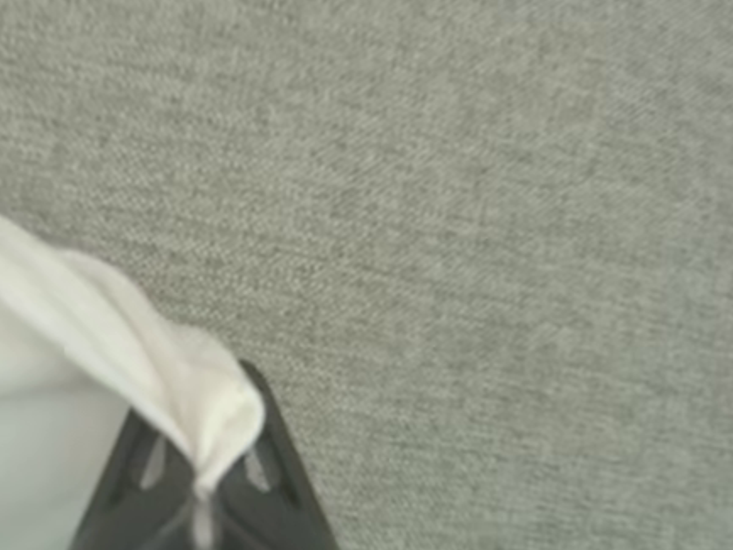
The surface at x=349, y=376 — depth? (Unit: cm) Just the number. 12.5
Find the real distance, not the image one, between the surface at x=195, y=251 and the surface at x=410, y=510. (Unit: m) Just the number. 0.051
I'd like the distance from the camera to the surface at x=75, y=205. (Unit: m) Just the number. 0.110
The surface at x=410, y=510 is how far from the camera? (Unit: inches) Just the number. 5.1
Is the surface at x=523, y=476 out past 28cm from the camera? no
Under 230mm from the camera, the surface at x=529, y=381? yes
